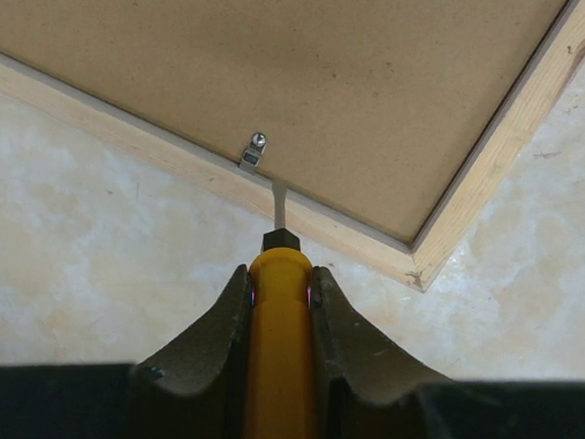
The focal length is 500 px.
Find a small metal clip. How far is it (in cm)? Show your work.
Location: (258, 141)
Endpoints: (245, 170), (261, 132)
Apparent size = √((261 − 245)² + (170 − 132)²) = 41 px
Real size ≈ 2.0 cm
Depth = focal length × real size ÷ apparent size = 500 × 2.0 ÷ 41 = 24.4 cm
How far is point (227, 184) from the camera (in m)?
0.240
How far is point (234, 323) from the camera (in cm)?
9.8
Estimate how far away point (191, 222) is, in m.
0.266
